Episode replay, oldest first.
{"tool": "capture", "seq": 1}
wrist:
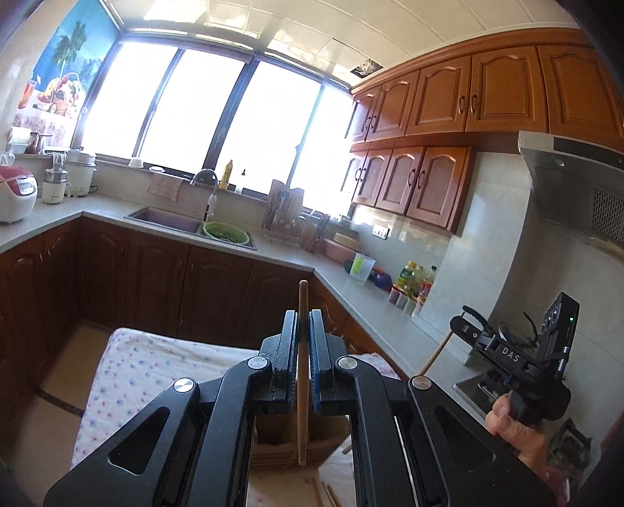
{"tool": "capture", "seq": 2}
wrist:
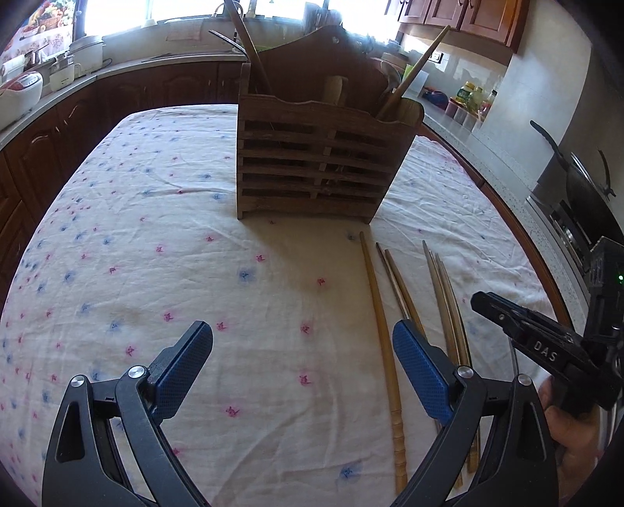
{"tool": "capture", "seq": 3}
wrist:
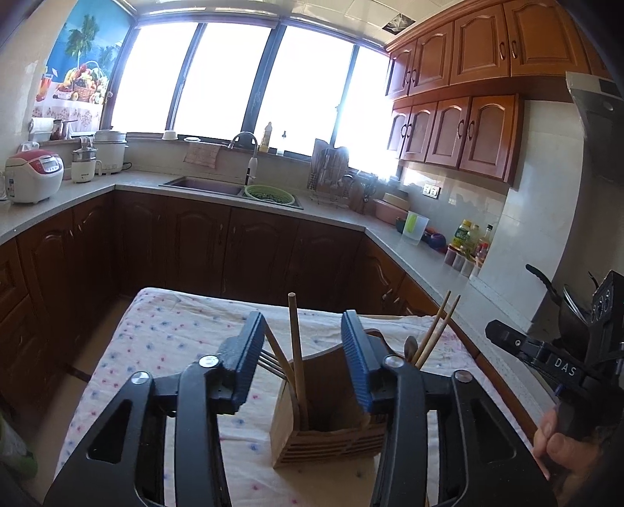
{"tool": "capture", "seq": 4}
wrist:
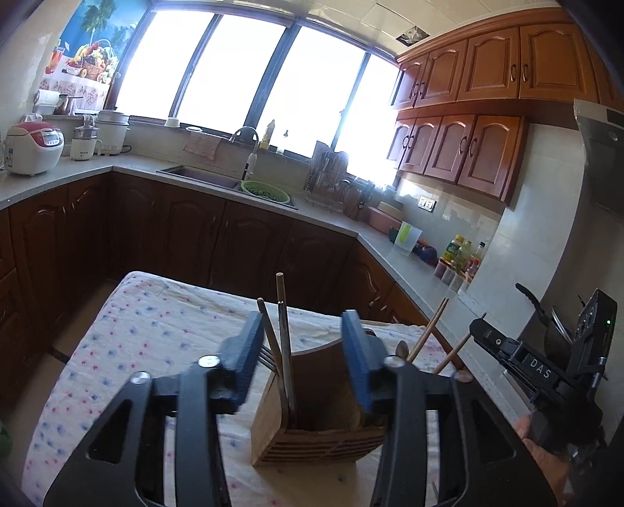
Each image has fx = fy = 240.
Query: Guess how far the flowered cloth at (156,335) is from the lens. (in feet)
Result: ~1.0 feet
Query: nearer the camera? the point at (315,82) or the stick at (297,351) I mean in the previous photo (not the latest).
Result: The stick at (297,351)
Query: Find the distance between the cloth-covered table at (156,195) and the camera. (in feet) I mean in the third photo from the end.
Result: ~0.7 feet
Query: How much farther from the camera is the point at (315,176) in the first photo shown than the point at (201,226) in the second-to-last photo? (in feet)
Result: 2.8 feet
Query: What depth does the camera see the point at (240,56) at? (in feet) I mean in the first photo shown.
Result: ~4.8 feet
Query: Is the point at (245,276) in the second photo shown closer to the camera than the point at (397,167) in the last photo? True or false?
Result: True
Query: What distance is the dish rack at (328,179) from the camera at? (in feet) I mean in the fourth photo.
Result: ~5.0 feet
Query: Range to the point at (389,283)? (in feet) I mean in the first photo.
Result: ~4.8 feet
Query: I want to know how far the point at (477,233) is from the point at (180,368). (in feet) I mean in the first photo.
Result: ~3.7 feet
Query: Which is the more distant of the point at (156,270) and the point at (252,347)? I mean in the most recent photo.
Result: The point at (156,270)
